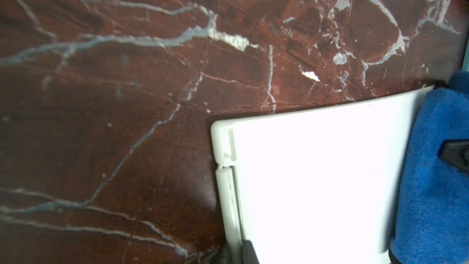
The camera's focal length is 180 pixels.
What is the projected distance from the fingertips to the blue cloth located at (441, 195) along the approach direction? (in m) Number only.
0.054
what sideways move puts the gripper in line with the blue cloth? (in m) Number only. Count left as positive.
-0.172
